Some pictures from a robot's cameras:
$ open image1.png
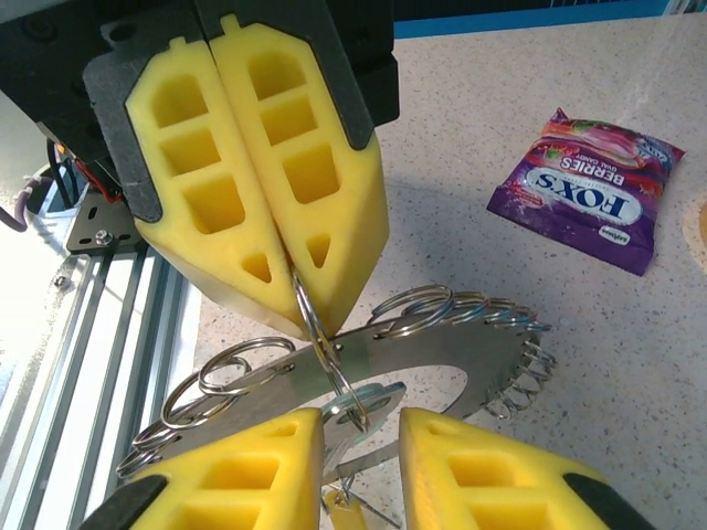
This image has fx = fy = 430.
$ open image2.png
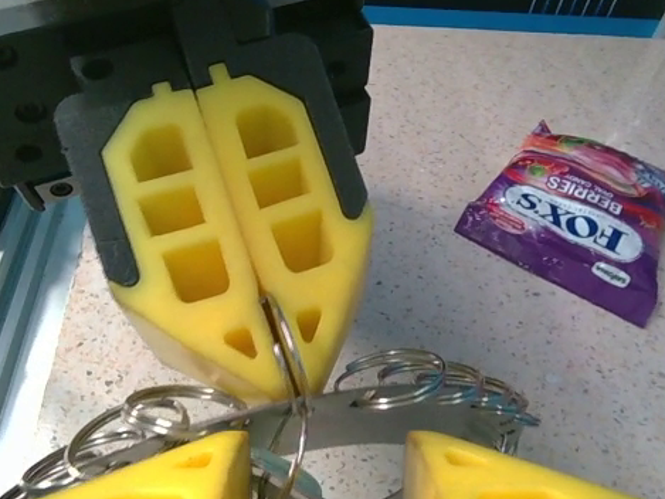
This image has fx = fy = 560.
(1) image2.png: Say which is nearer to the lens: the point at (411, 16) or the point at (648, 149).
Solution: point at (648, 149)
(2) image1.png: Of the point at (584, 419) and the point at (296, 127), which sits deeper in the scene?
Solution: point at (584, 419)
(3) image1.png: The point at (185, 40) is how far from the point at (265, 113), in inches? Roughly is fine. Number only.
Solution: 1
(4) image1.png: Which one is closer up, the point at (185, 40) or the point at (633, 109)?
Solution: point at (185, 40)
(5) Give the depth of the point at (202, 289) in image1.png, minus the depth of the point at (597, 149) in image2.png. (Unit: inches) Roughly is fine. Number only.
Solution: -14
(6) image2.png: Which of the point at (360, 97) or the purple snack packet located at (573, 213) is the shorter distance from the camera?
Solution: point at (360, 97)
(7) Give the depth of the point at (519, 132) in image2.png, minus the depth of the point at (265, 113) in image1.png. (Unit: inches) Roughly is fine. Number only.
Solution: 16
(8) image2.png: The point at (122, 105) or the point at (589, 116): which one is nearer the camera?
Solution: point at (122, 105)
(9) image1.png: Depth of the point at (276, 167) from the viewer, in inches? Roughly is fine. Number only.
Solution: 3
